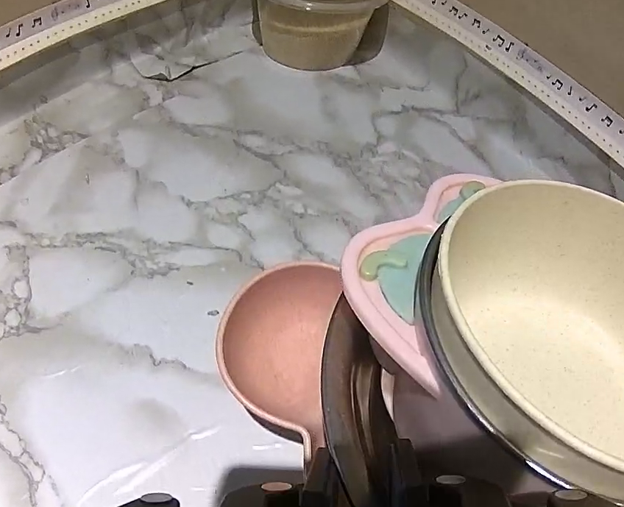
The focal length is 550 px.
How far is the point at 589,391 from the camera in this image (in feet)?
0.53

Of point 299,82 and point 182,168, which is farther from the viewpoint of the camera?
point 299,82

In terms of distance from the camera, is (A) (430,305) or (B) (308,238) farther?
(B) (308,238)

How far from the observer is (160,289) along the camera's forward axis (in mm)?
302

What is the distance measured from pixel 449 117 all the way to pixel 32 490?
39.0 centimetres

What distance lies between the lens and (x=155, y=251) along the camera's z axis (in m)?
0.32

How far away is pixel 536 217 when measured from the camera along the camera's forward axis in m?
0.17

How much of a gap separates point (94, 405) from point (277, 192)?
174mm

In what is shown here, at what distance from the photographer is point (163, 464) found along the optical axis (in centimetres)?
24.4

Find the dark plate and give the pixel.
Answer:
(348, 423)

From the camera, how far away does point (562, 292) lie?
0.17m

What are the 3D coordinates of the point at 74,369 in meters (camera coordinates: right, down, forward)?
(-0.127, 0.058, 0.268)

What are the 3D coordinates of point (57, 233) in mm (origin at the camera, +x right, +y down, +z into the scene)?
(-158, -16, 318)

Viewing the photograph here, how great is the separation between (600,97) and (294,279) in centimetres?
27.4

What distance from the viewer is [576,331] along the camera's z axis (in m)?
0.17

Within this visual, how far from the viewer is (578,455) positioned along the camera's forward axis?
10.9 centimetres

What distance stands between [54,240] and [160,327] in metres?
0.10

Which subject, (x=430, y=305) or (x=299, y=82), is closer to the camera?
(x=430, y=305)
